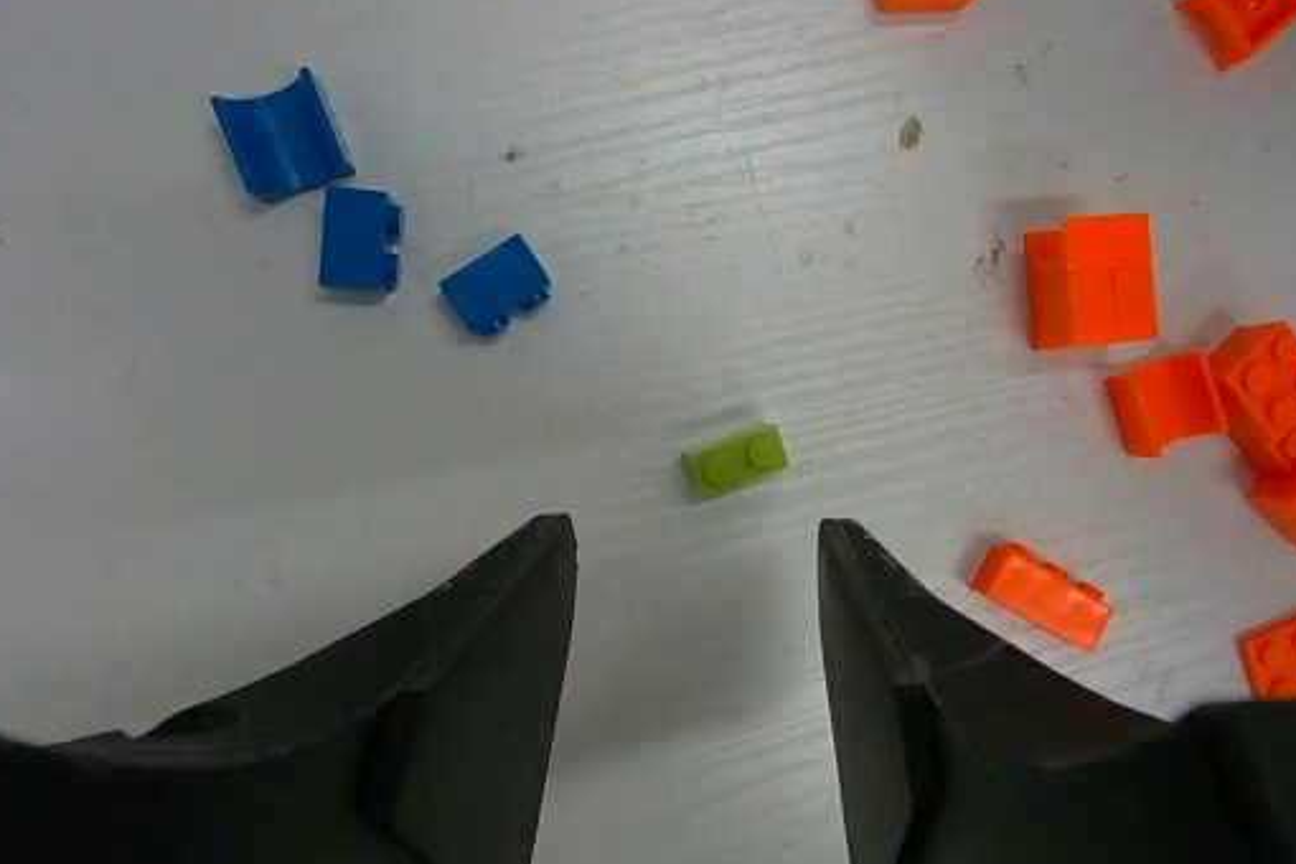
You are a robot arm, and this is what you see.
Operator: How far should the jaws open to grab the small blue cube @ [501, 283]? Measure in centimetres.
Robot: 1.1 cm.
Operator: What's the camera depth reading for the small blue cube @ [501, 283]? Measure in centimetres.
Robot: 16.2 cm.
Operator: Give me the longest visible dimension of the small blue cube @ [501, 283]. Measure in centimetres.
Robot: 1.5 cm.
